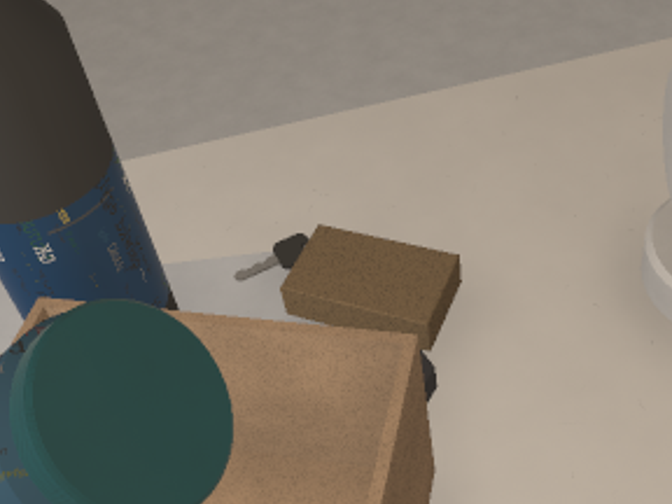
A string stretched from the bottle at (x=8, y=115) to point (x=243, y=215) would measure 27 cm.
In this image, point (x=243, y=215) is behind the bottle at (x=8, y=115) by roughly 26 cm.
Relative to the camera, point (x=302, y=176) sits at a depth of 71 cm.
The image puts point (x=661, y=54) at a depth of 75 cm.
Along the optical axis, point (x=311, y=351) is offset behind point (x=12, y=463) by 15 cm.
The range from the camera to point (x=22, y=292) is 52 cm.
